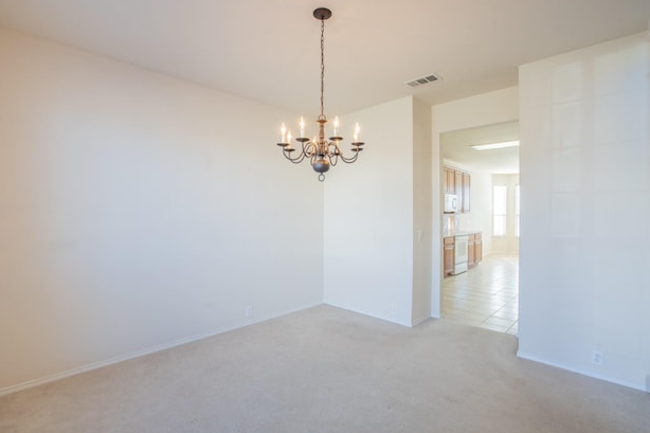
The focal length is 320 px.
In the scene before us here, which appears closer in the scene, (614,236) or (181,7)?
(181,7)

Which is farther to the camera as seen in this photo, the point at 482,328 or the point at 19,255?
the point at 482,328

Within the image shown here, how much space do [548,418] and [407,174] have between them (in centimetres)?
270

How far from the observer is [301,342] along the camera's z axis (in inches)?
138

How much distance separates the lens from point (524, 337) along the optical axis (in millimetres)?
3116

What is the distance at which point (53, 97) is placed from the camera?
2.71 metres

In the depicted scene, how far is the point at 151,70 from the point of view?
321cm

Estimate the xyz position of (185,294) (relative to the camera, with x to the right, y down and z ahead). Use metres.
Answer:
(-1.53, 0.86, 3.50)

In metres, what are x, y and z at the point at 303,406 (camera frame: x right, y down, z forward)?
(-0.16, 1.41, 2.37)

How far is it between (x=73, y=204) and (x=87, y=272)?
0.62m

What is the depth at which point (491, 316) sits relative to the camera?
439 centimetres

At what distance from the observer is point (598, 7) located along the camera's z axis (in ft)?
7.22

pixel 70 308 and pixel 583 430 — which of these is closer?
pixel 583 430

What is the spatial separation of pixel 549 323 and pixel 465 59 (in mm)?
2626

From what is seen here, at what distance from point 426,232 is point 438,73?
6.44 feet

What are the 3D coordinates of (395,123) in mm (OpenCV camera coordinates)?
(919, -1214, 4083)

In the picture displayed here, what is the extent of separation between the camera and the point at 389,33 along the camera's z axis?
2547mm

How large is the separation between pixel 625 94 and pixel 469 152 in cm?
437

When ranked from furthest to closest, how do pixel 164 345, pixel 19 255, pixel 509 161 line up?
pixel 509 161 > pixel 164 345 > pixel 19 255

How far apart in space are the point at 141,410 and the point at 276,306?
7.09 feet

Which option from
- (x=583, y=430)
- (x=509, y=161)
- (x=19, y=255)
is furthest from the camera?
(x=509, y=161)

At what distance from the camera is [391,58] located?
9.73ft

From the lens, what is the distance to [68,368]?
279 cm
